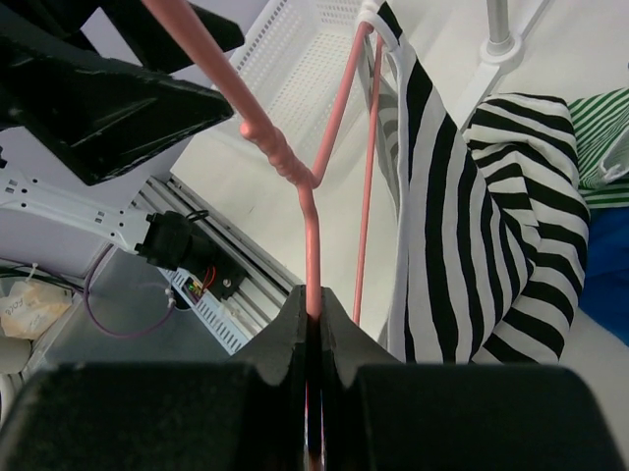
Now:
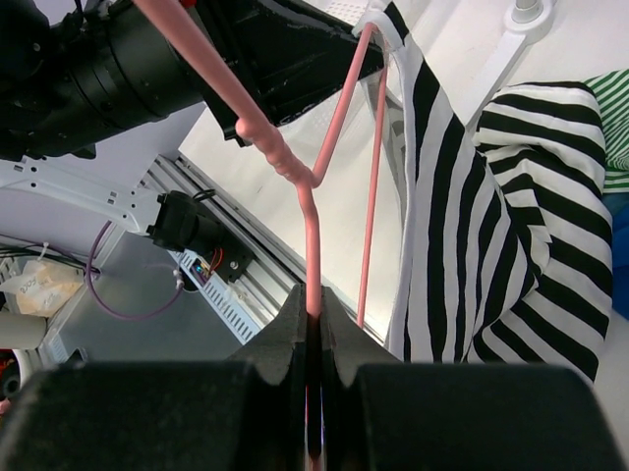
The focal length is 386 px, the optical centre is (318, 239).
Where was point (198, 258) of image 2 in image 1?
[190, 277]
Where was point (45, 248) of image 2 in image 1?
[34, 269]
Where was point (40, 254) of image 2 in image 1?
[29, 275]
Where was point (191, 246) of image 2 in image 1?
[184, 265]
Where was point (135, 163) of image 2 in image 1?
[126, 184]
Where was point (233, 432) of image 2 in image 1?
on the gripper
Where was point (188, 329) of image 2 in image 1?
[180, 347]
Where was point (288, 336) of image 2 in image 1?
on the gripper
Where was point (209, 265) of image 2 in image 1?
[202, 283]
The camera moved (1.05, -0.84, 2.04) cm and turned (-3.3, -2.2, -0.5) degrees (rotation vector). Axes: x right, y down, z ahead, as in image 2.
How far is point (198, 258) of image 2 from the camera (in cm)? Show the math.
In image 1: (190, 277)
Lens distortion: small
Corrected for the turn = (190, 277) rotated by (3.3, 2.2, 0.5) degrees = (206, 253)
Shift in x = 206 - 198 = 8 px, too small to triangulate
Depth by eye: about 70.9 cm
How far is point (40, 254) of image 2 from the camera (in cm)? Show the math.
In image 1: (29, 275)
Lens distortion: small
Corrected for the turn = (29, 275) rotated by (3.3, 2.2, 0.5) degrees = (52, 250)
Shift in x = 52 - 40 = 12 px
Pixels from centre = 52 - 318 = -266 px
Depth = (focal length * move right - pixels from centre * move ahead) / shift = (386 * 1.05 - (-266) * 2.04) / 12 = (405.3 - (-542.64)) / 12 = 947.94 / 12 = 79.0 cm
